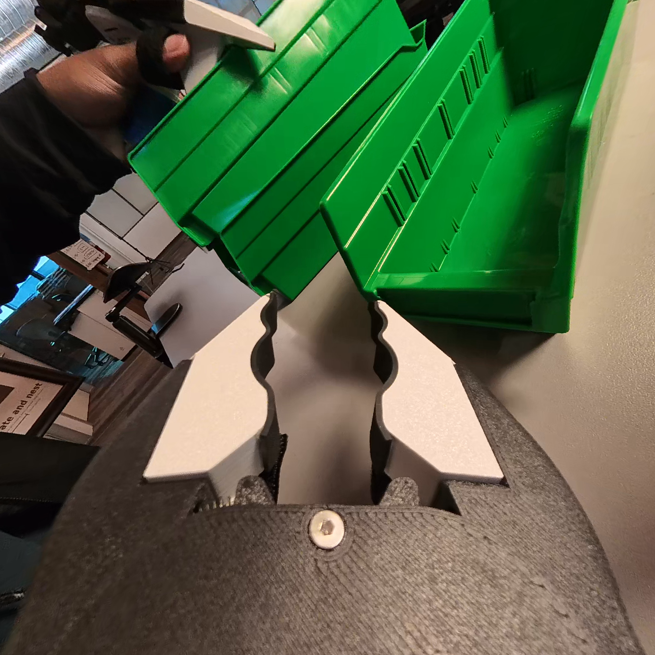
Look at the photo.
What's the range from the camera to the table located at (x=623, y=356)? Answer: 12.6 centimeters
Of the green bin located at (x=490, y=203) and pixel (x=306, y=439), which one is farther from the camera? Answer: the green bin located at (x=490, y=203)
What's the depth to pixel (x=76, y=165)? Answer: 25.8 centimeters
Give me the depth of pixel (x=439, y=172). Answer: 20.7 centimeters
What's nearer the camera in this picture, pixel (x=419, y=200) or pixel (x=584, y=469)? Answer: pixel (x=584, y=469)
